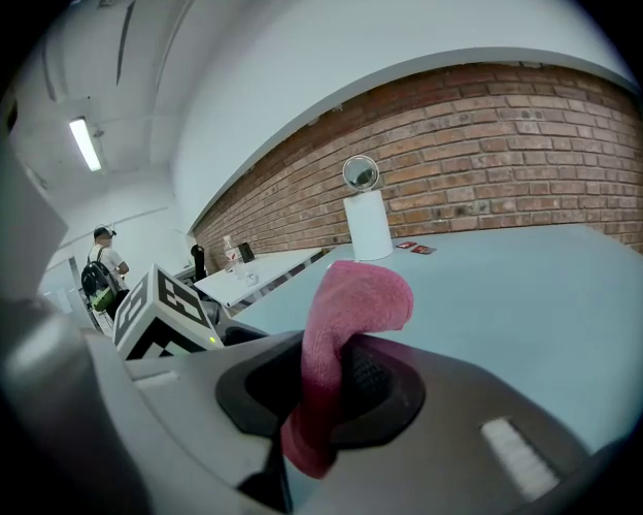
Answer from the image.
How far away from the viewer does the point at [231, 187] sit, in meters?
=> 1.290 meters
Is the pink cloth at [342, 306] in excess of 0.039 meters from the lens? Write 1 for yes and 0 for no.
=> 1
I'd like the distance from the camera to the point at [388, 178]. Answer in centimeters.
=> 58.5 centimeters
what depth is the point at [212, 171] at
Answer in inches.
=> 45.7 inches
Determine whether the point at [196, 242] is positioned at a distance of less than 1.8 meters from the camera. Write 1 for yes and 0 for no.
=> 0
